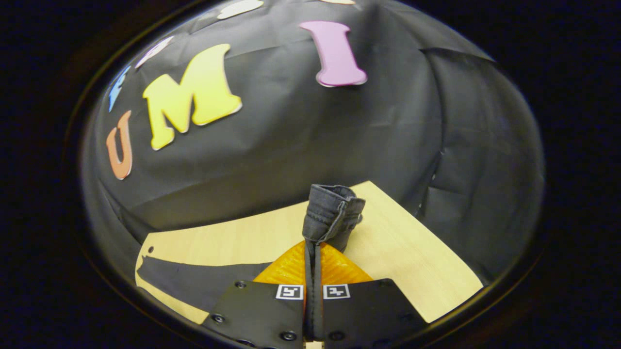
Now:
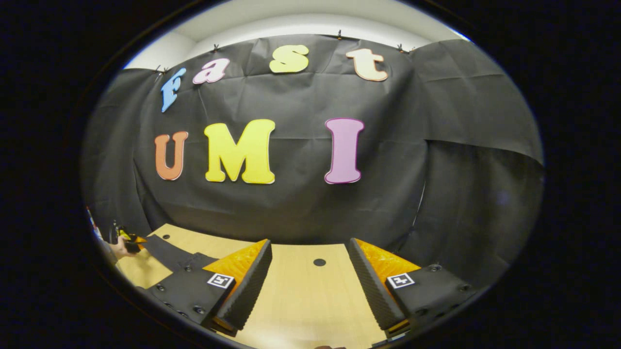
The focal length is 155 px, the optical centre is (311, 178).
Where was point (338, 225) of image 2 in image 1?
[353, 154]
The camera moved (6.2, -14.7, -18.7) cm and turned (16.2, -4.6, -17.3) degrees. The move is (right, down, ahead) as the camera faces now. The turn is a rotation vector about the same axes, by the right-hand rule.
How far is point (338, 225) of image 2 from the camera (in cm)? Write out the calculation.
Match in image 1: (353, 154)
Lens distortion: too large to triangulate
Depth ~ 70.7 cm
